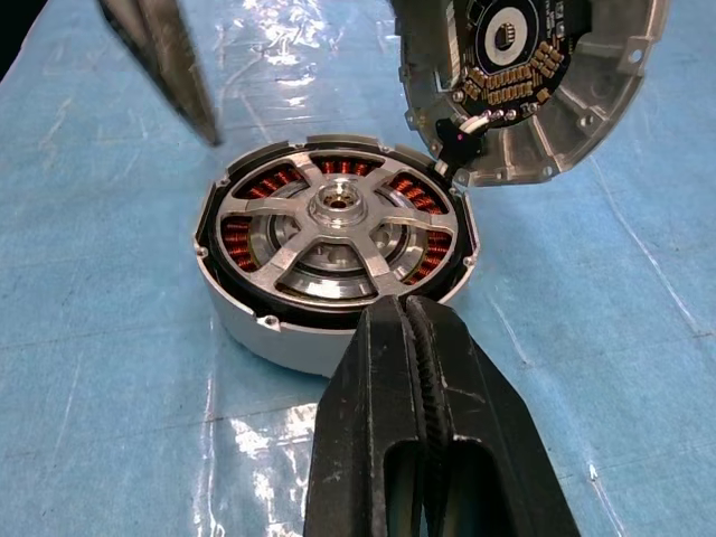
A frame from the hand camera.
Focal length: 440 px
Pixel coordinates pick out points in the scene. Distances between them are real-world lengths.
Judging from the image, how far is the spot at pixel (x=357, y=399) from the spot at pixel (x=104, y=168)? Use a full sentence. From the spot at pixel (x=357, y=399) to the spot at pixel (x=104, y=168) it is 20.1 centimeters.
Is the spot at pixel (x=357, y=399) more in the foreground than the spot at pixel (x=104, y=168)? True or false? true
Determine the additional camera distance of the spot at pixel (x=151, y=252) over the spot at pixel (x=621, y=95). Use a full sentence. The depth of the spot at pixel (x=151, y=252) exceeds that of the spot at pixel (x=621, y=95) by 7.3 centimeters.
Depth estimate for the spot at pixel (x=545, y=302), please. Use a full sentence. The distance from the camera to the spot at pixel (x=545, y=302) is 17.0 centimeters.
